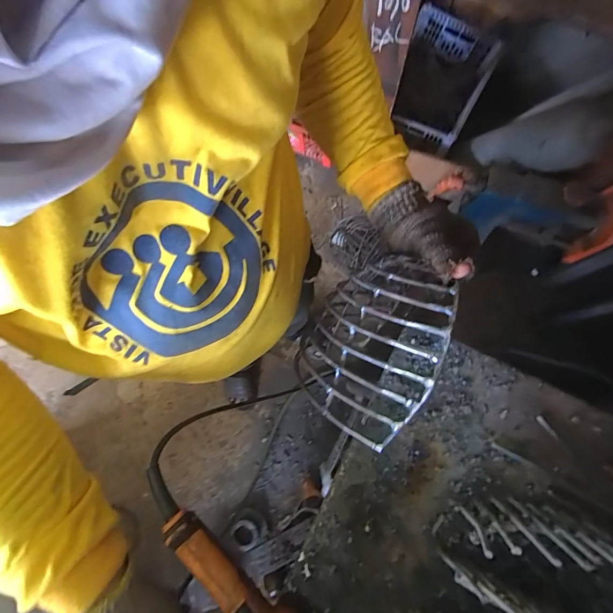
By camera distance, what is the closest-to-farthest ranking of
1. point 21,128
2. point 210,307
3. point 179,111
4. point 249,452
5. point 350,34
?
1. point 21,128
2. point 179,111
3. point 210,307
4. point 350,34
5. point 249,452

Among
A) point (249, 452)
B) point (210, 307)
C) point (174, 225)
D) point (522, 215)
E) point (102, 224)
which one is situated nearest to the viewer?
point (102, 224)

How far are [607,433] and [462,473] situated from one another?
15.3 centimetres

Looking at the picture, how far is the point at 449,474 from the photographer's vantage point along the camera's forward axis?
1.189 feet

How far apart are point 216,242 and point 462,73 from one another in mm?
1490

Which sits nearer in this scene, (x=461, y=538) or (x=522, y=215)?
(x=461, y=538)

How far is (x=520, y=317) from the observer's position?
4.575 feet

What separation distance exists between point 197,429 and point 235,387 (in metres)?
0.197

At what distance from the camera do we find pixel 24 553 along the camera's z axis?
10.07 inches

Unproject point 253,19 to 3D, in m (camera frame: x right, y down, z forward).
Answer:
(-0.027, -0.143, 0.175)

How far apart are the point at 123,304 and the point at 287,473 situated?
1090 mm

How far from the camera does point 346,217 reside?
1.345m

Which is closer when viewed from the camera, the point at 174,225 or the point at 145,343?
the point at 174,225

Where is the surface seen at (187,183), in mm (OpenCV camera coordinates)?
(-76, -78, 223)

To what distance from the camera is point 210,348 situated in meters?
0.312

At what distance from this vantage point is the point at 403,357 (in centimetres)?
38.4

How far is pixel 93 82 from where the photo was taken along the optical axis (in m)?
0.131

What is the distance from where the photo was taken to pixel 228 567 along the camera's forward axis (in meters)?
0.317

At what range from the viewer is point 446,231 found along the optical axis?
343 mm

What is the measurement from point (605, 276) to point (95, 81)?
135.1 cm

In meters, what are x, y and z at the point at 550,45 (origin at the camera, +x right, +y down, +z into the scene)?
(0.885, -0.948, 1.273)

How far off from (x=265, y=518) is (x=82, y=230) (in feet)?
3.904

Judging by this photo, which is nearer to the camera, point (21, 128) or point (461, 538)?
point (21, 128)
